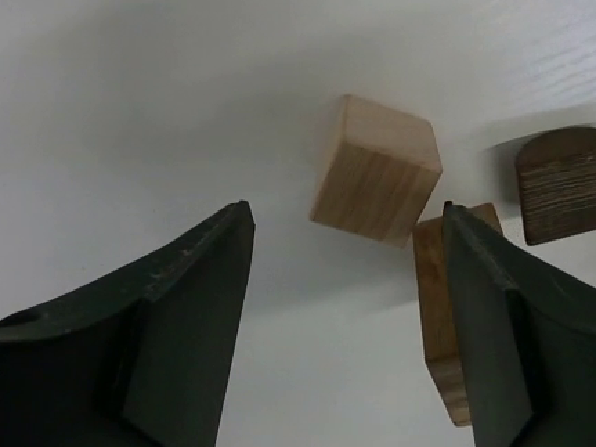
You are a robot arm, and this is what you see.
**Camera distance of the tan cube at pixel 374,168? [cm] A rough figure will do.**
15

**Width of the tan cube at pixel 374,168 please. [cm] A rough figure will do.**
3

